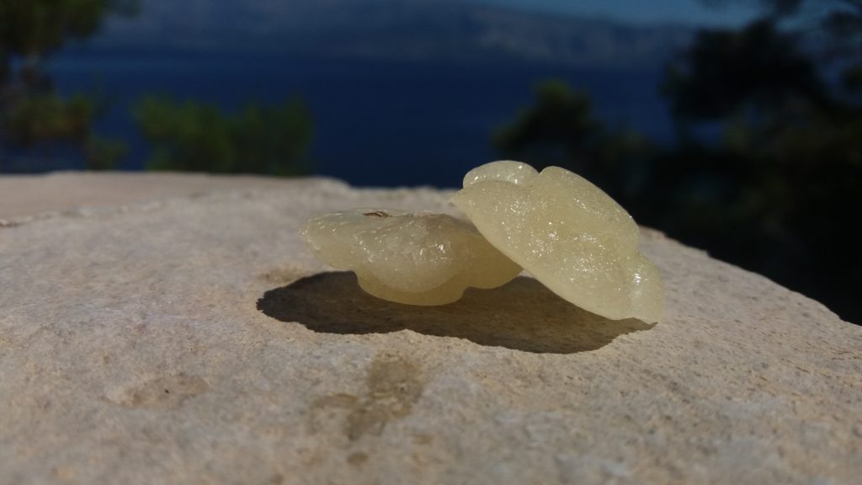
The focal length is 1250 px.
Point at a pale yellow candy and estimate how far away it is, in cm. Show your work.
Location: (409, 253)
Edge pixels: (302, 233), (518, 273)
Apparent span = sqrt((518 - 302)^2 + (273 - 233)^2) = 220 px
Actual span: about 2.9 cm
Distance = focal length * actual span / apparent span = 1250 * 2.9 / 220 = 16.5 cm
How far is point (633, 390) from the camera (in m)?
0.14
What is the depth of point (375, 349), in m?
0.15
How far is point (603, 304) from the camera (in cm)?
15.6
